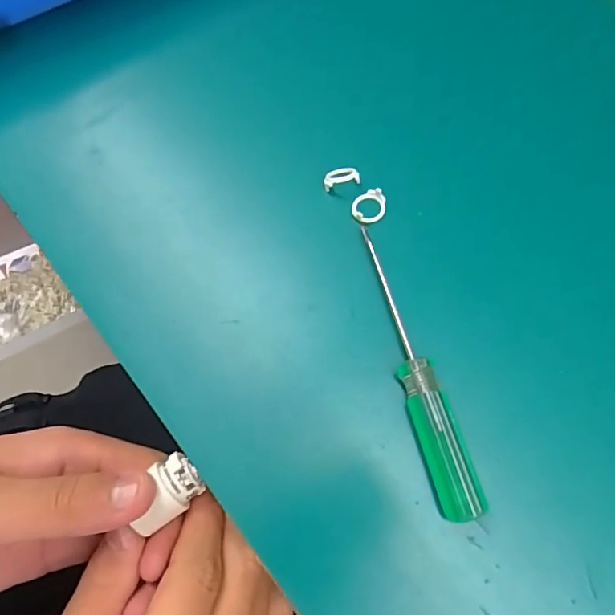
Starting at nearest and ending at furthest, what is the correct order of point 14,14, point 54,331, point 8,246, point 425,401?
point 425,401 → point 14,14 → point 54,331 → point 8,246

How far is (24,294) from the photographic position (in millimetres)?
896

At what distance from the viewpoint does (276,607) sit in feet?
0.67

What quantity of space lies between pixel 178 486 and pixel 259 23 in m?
0.30

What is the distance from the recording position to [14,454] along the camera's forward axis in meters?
0.18

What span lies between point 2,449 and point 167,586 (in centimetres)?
7.9

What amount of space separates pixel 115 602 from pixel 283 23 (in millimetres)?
337

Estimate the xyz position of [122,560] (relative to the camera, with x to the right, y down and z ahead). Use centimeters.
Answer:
(-6.7, 9.2, 17.4)

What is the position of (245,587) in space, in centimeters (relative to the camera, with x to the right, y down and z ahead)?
(-2.4, 10.6, 18.1)

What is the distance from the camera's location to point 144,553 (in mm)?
177

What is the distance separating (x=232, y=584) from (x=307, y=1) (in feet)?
1.11

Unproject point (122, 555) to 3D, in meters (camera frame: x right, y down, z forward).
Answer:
(-0.067, 0.090, 0.174)

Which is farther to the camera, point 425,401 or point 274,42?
point 274,42

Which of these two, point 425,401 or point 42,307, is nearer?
point 425,401

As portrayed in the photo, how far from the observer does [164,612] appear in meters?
0.16

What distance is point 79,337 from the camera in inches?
22.85

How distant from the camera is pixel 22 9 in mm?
264

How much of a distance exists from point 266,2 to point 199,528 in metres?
0.30

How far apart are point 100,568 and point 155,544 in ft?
0.07

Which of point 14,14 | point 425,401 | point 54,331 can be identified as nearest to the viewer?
point 425,401

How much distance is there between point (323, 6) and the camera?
32.7 centimetres

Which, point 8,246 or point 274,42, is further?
point 8,246

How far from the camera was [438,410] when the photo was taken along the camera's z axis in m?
0.17
